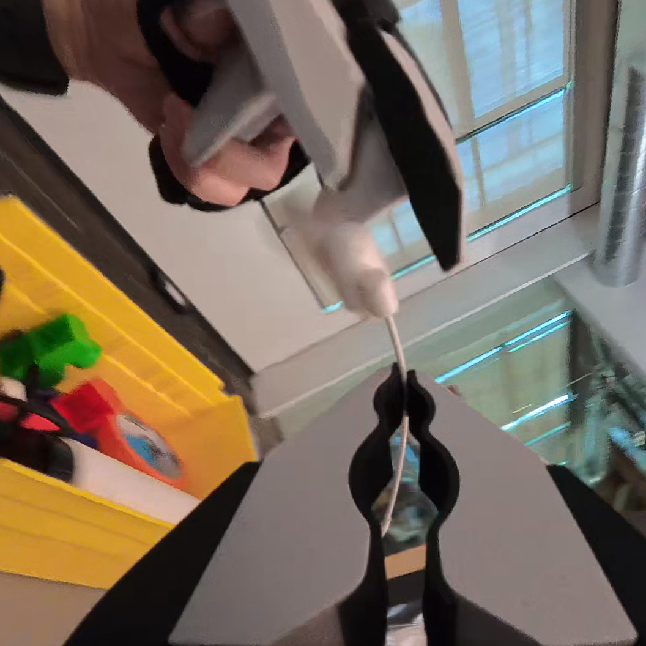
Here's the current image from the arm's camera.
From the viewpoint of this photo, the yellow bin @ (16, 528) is 29 cm away.
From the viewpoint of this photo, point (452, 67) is 297 cm away.
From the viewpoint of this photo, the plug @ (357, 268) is 13 cm away.
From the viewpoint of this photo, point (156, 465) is 51 cm away.
